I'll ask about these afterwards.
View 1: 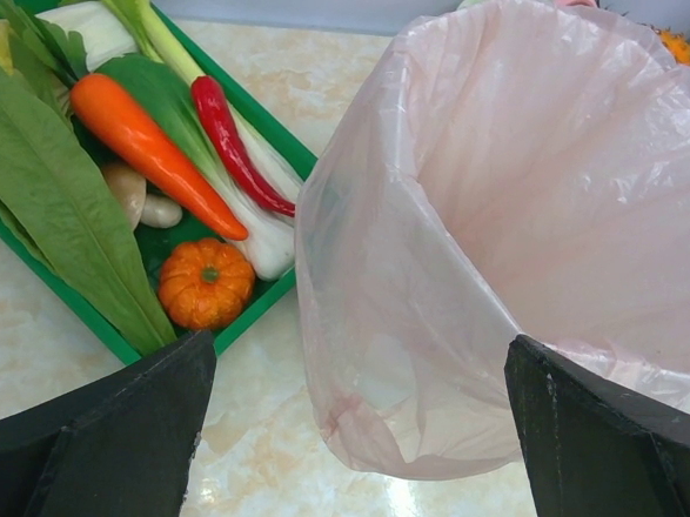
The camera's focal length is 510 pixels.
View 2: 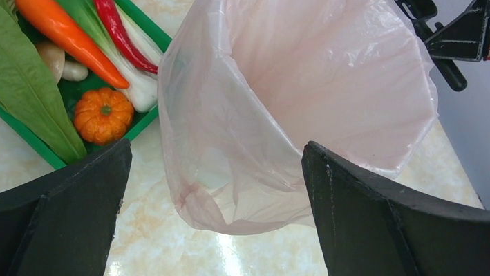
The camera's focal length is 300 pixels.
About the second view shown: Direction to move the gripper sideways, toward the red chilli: left.
